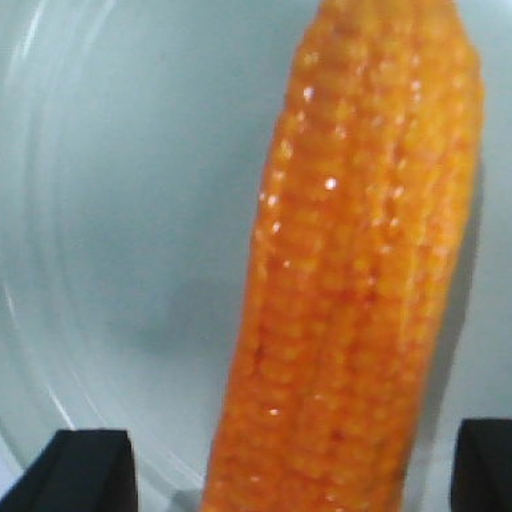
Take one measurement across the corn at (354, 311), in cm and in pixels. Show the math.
Real size ≈ 3.6 cm
Edges: (247, 291), (439, 328)
Size in the image = √((439 - 247)² + (328 - 291)²) = 196 px
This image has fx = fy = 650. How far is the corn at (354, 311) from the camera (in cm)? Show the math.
Distance from the camera = focal length · real size / size in the image = 650 · 3.6 / 196 = 11.9 cm
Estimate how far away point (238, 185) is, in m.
0.154
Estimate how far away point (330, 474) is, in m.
0.120
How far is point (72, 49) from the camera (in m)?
0.158
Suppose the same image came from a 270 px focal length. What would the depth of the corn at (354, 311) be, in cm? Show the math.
Distance from the camera = focal length · real size / size in the image = 270 · 3.6 / 196 = 5.0 cm
